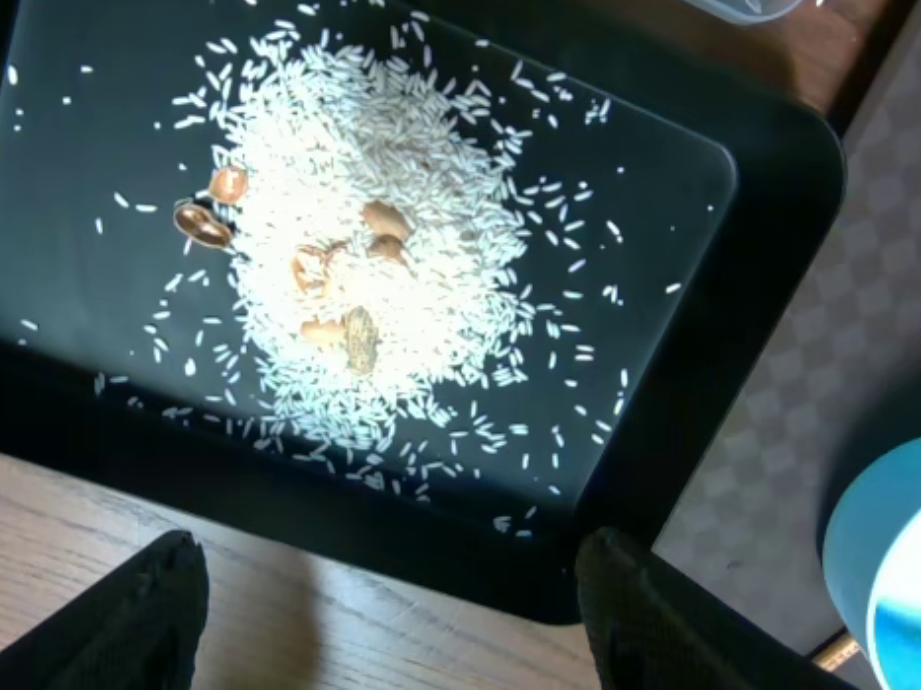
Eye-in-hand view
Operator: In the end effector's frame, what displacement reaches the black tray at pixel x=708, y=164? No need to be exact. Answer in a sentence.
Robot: The move that takes the tool tip to the black tray, in its own frame, is 113 mm to the right, 28 mm up and 157 mm forward.
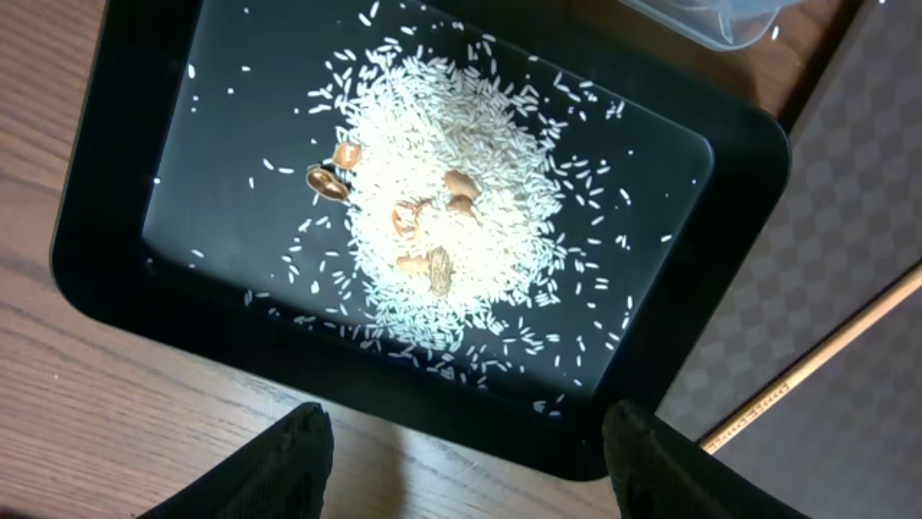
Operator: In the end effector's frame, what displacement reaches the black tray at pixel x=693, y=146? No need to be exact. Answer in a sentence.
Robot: The move that takes the tool tip to the black tray, in its own frame, is 112 mm to the right, 22 mm up and 158 mm forward.
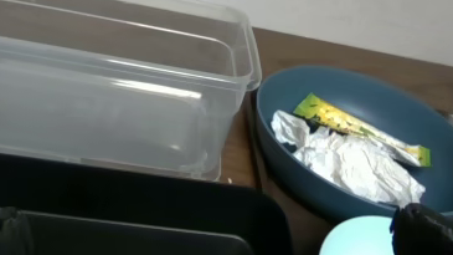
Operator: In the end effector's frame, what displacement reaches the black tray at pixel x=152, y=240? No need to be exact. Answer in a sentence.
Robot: The move that takes the tool tip to the black tray, in its own frame, is 38 mm to the left, 141 mm down and 126 mm forward.
